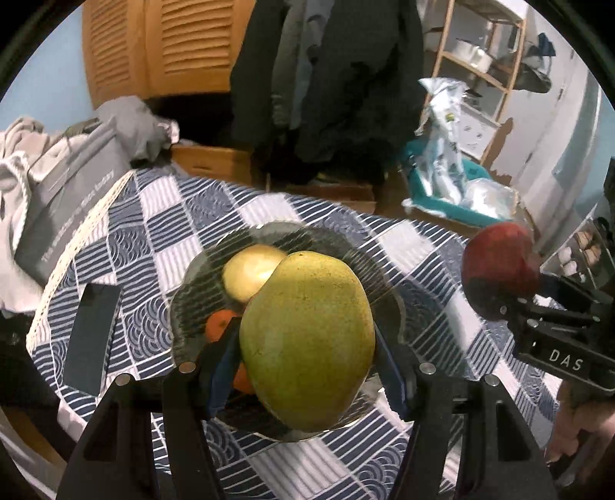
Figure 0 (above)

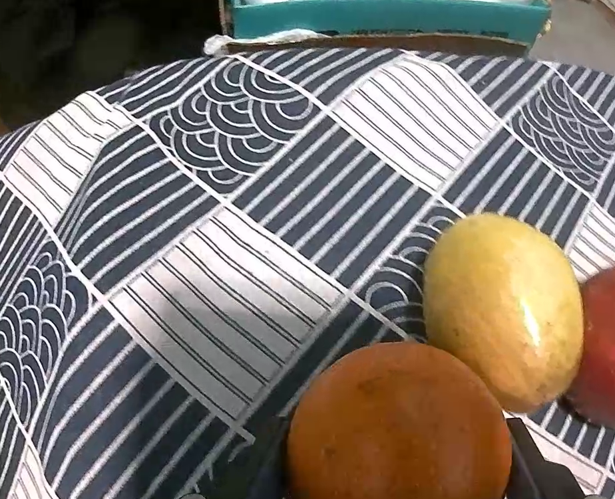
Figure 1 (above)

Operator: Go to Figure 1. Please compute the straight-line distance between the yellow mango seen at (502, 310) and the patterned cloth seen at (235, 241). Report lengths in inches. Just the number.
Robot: 4.6
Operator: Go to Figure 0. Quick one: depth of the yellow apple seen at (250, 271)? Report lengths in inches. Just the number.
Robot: 9.3
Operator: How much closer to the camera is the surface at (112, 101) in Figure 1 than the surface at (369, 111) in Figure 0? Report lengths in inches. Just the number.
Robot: 11.2
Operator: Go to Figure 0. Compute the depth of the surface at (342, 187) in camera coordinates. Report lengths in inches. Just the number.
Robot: 30.1
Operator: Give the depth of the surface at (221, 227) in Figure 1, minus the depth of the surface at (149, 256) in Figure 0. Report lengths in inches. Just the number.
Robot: -4.1
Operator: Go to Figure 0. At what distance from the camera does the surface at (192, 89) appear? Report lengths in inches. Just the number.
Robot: 19.9
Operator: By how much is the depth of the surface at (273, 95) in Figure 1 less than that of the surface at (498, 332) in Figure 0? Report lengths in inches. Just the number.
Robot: 2.7
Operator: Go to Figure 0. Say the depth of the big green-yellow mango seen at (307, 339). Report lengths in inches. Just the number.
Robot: 3.1
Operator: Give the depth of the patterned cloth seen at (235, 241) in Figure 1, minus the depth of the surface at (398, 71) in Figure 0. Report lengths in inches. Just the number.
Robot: -7.9
